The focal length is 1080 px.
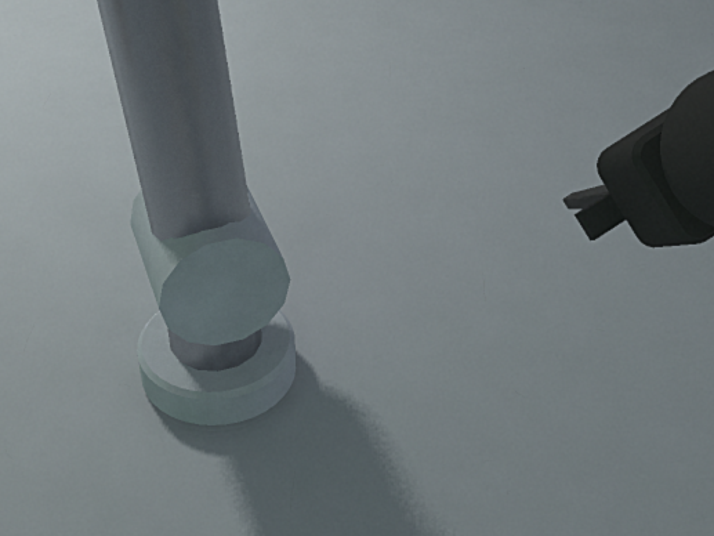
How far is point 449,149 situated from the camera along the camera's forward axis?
1.088 metres

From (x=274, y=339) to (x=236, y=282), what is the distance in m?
0.105

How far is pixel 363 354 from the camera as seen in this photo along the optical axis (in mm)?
858

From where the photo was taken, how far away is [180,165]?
26.45 inches

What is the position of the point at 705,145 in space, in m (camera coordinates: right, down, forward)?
(0.116, -0.041, 0.367)

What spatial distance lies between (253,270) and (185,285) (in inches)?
1.85

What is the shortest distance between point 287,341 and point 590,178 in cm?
38.9

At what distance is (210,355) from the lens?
78.1 cm

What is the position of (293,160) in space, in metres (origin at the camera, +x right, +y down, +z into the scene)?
(-0.063, -0.107, 1.070)

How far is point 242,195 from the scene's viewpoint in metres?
0.719

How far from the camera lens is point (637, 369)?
2.789 feet

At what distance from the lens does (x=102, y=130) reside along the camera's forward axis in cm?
111.1

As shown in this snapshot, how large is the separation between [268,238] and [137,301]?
0.217m

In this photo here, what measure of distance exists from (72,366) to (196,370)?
0.118m

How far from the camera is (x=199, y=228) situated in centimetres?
70.6

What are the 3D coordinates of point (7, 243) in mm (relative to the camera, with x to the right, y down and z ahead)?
(-318, -22, 961)

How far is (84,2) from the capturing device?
1.345 meters
